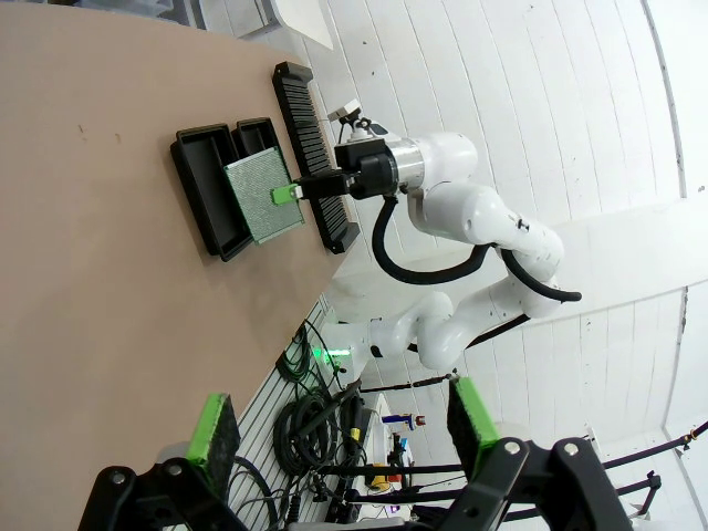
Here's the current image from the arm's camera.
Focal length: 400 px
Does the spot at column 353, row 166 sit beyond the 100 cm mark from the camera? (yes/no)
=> no
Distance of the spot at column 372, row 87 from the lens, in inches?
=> 76.6 in
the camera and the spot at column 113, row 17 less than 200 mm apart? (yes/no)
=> no
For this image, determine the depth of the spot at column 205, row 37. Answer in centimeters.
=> 60.0 cm
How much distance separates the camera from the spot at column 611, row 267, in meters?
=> 1.934 m
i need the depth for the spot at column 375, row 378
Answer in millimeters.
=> 2567 mm
